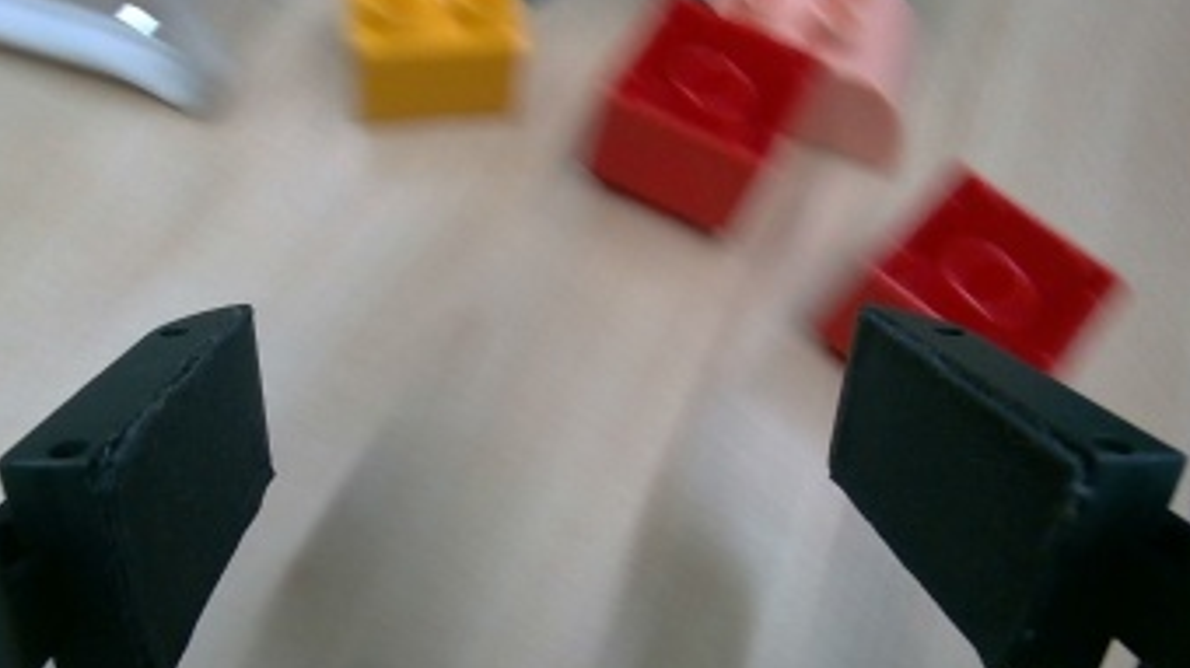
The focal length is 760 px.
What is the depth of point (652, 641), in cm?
10.9
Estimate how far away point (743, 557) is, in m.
0.116
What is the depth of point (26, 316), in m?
0.122
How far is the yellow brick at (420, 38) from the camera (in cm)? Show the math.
True size ≈ 3.1 cm
Edges: (348, 38), (523, 38)
Size in the image = 523 − 348 = 175 px
Distance = focal length × true size / size in the image = 760 × 3.1 / 175 = 13.5 cm
